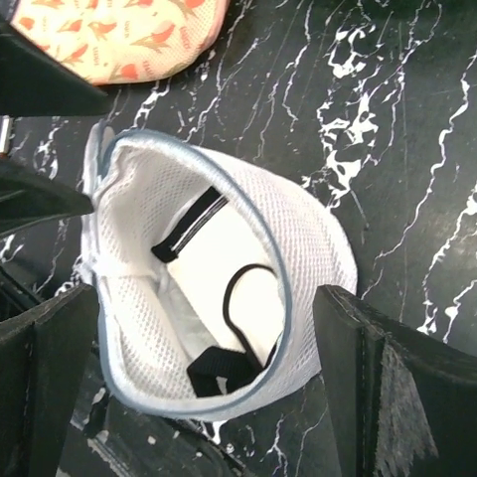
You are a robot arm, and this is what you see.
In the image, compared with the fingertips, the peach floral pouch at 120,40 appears higher.
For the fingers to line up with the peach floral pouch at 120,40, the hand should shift 0.09 metres left.
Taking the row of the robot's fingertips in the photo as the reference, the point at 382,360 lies below it.
